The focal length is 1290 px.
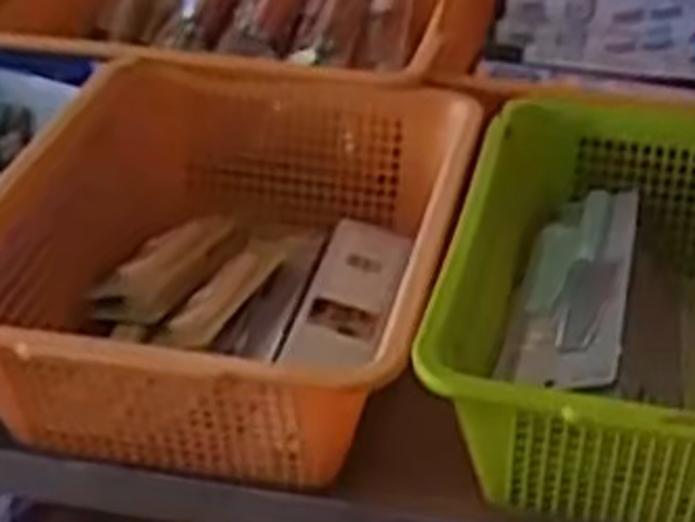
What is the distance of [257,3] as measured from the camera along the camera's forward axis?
1213 millimetres

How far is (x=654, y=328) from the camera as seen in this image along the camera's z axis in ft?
3.067

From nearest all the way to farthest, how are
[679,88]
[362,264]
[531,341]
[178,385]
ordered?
[178,385]
[531,341]
[362,264]
[679,88]

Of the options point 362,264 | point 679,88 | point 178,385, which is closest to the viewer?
point 178,385

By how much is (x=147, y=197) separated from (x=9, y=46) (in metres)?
0.167

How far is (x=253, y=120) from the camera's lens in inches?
39.67

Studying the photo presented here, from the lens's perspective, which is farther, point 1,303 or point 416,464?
point 1,303

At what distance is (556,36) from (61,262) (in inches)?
18.52

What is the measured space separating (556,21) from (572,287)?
390mm

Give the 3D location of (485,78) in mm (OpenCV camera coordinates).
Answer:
(108, -142, 1014)

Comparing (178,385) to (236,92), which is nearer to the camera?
(178,385)

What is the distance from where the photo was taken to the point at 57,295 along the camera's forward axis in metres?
1.085

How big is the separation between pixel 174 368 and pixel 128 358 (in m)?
0.026

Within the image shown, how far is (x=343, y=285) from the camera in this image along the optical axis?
0.915m

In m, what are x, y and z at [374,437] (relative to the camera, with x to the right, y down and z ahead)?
(0.018, 0.118, 0.861)

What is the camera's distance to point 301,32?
1.173 m

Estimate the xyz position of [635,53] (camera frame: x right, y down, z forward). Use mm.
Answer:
(253, -183, 1134)

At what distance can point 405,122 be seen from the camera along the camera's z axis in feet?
3.289

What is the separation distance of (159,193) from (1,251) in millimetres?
143

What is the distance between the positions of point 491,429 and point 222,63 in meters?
0.432

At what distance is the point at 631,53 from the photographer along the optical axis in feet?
3.718

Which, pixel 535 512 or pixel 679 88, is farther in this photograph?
pixel 679 88

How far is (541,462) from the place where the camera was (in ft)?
2.321
